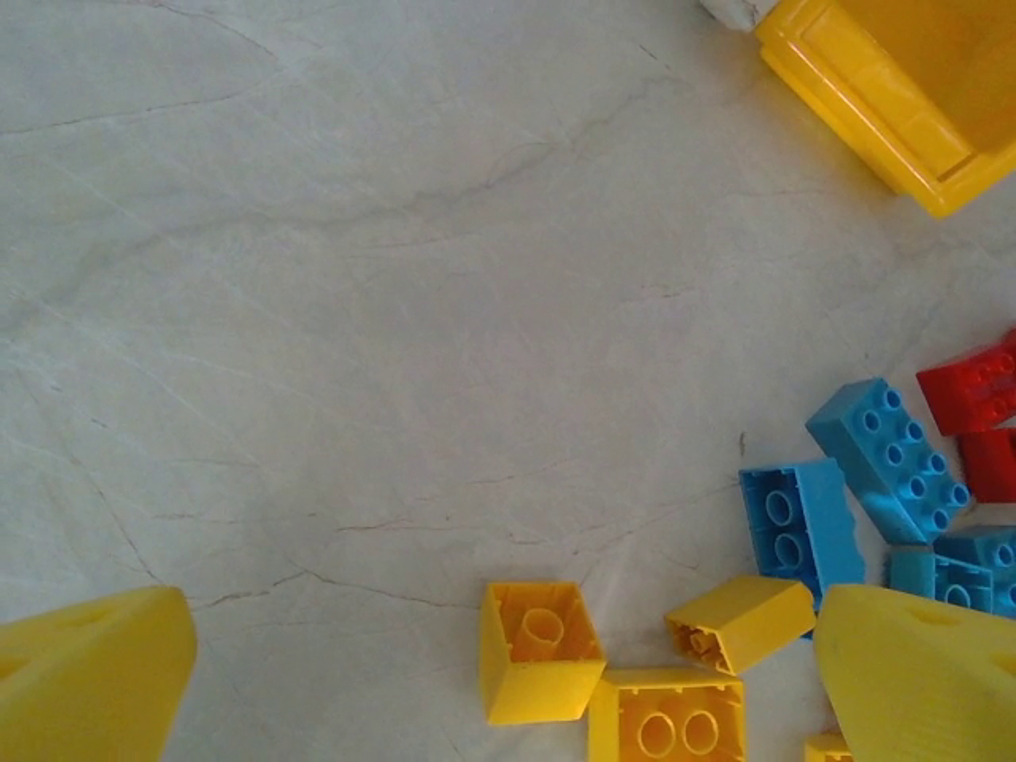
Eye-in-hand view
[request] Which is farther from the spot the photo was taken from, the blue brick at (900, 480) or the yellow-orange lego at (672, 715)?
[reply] Between the blue brick at (900, 480) and the yellow-orange lego at (672, 715), the more distant from the lens is the blue brick.
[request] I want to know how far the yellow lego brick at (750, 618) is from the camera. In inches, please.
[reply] The z-distance from the camera to the yellow lego brick at (750, 618) is 8.0 inches.
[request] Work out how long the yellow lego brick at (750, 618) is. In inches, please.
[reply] In real life, the yellow lego brick at (750, 618) is about 1.9 inches long.
